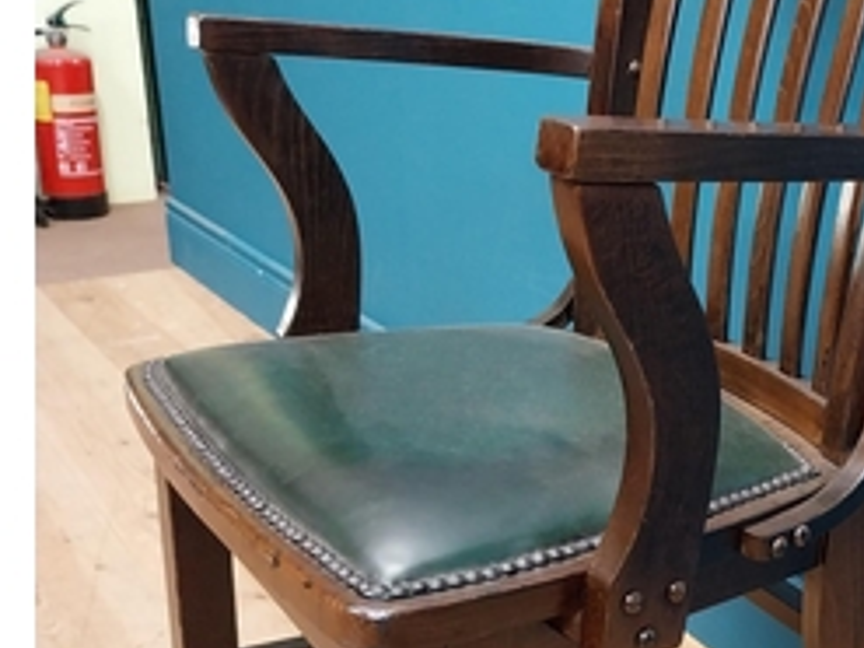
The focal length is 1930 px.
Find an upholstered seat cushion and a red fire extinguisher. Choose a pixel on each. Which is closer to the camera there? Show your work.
Upholstered seat cushion: pixel (428, 446), depth ~ 134.6 cm
Red fire extinguisher: pixel (68, 127), depth ~ 395.8 cm
Comparison: 134.6 < 395.8
Answer: upholstered seat cushion
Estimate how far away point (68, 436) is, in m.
2.646
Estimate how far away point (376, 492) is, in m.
1.287
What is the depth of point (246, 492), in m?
1.325
